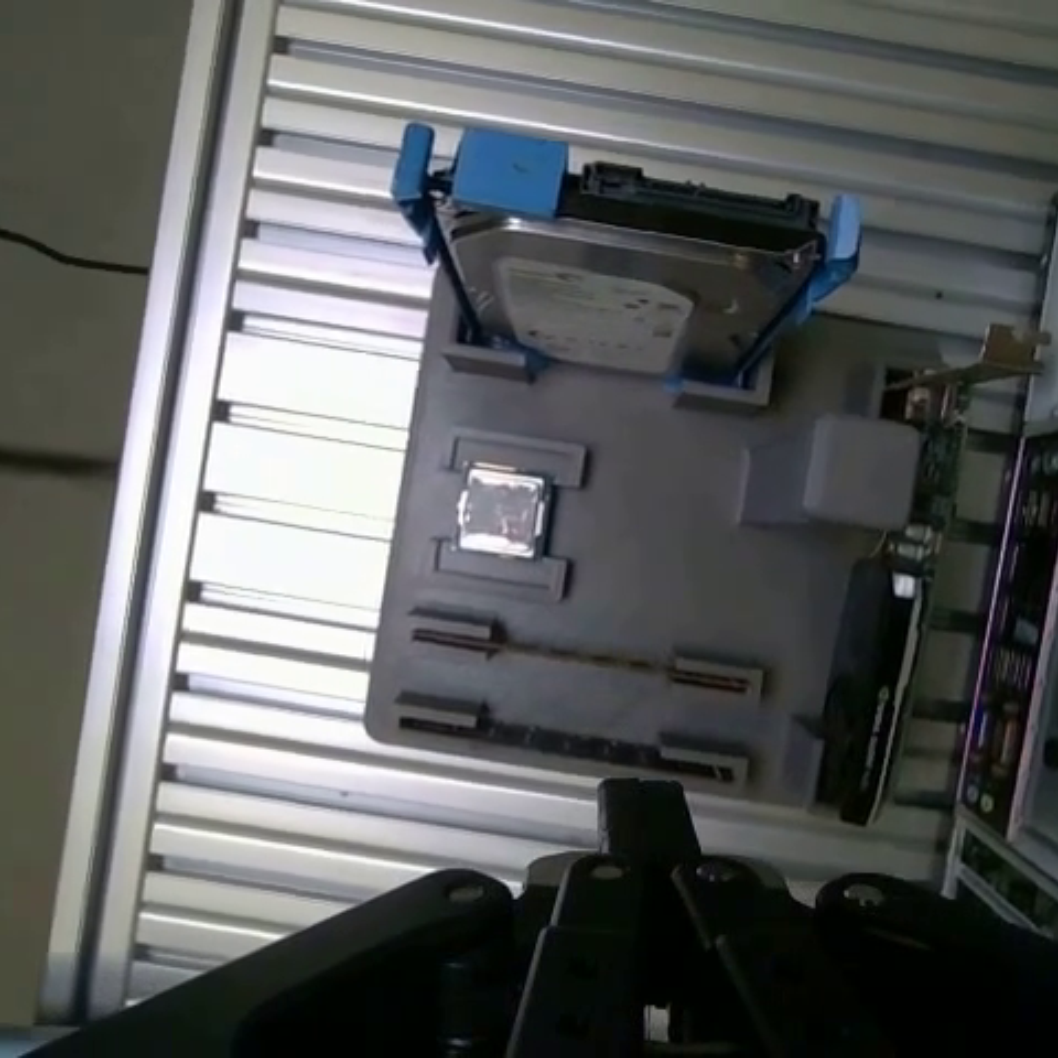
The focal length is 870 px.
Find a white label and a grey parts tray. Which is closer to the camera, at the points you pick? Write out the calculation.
White label: at (585, 318), depth ≈ 29.0 cm
Grey parts tray: at (662, 638), depth ≈ 36.6 cm
Depths: 29.0 < 36.6
Answer: white label
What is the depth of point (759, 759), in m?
0.368
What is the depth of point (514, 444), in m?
0.356
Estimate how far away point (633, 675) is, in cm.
36.6
